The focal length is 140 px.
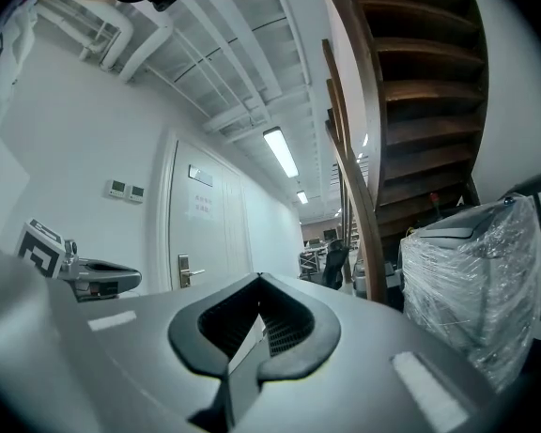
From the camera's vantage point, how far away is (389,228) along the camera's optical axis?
46.97 inches

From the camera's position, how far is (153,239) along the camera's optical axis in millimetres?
628

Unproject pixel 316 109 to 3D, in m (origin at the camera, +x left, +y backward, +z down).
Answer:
(-0.463, -1.137, -1.031)

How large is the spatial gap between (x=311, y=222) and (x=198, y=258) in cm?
421.8

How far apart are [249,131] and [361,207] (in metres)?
1.248

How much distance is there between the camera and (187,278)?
0.768 m

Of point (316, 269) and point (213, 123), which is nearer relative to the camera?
point (213, 123)

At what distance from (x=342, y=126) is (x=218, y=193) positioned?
125.6 cm

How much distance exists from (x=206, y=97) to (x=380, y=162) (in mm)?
1551

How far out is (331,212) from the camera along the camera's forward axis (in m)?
4.358

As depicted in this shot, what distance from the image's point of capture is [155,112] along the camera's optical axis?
0.676 metres

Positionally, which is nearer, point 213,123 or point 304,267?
point 213,123

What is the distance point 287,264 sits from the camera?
281.7 centimetres

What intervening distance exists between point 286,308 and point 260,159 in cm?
234.7

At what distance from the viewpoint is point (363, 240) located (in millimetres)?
1057

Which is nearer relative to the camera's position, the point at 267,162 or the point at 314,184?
the point at 267,162

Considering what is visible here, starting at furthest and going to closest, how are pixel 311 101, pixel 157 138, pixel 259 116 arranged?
pixel 259 116 → pixel 311 101 → pixel 157 138

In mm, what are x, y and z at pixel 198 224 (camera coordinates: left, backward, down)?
(526, -968, 59)

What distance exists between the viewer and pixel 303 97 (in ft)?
3.898

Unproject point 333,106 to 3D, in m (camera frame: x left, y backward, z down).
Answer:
(-0.570, -0.992, -0.955)

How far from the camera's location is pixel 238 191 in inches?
62.78

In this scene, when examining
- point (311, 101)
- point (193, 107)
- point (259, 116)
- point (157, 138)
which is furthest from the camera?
point (259, 116)

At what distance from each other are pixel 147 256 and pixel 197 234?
0.385 metres
